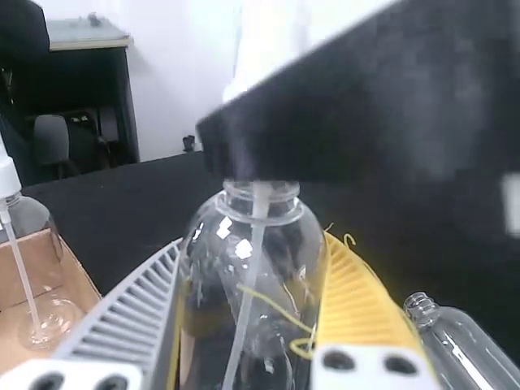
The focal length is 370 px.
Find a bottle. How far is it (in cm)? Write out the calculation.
Position in the image: (231, 279)
Opposite edges: (181, 285), (322, 285)
Apparent size = 322 - 181 = 141 px
True size: about 4.0 cm
Depth = focal length * true size / apparent size = 370 * 4.0 / 141 = 10.5 cm
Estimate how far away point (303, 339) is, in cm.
10.2
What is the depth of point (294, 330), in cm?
10.1
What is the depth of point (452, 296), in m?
0.31
